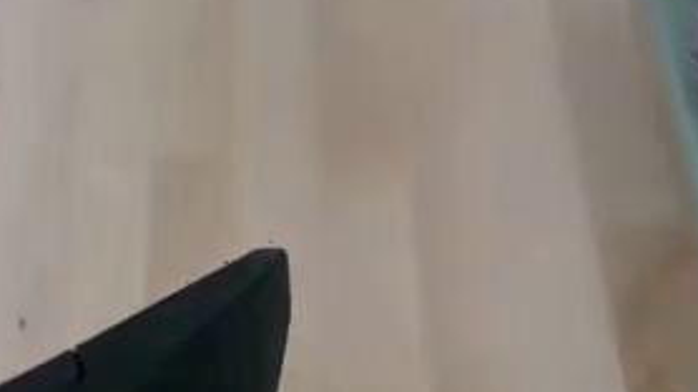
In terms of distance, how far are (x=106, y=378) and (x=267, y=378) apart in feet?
0.099

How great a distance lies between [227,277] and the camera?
98 millimetres

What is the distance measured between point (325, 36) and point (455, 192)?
12.4 cm

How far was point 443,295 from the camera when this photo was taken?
0.405 meters

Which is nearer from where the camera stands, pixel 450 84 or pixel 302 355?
pixel 302 355

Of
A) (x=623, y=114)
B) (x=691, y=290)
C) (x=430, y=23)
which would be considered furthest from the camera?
(x=430, y=23)

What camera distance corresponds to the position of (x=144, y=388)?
0.239 feet

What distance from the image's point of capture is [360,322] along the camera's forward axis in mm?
408

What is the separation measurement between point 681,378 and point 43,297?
1.044ft

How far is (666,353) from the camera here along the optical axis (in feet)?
1.235

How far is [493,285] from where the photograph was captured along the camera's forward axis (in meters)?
0.403

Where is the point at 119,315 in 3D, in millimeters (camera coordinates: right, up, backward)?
(-112, -59, -430)

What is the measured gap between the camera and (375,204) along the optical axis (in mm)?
430

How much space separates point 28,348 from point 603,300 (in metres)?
0.284

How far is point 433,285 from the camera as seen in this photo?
1.340 feet

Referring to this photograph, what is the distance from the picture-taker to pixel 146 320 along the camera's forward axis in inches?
3.42

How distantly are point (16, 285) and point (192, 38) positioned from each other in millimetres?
162

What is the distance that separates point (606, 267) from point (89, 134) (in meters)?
0.290

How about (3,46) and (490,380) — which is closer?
(490,380)

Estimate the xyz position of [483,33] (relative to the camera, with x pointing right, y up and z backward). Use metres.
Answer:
(0.078, 0.093, -0.458)

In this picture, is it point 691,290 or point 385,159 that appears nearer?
point 691,290

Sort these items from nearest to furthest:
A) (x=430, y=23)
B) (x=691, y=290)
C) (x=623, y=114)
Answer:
(x=691, y=290), (x=623, y=114), (x=430, y=23)

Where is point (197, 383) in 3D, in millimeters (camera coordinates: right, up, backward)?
(-14, -18, -82)
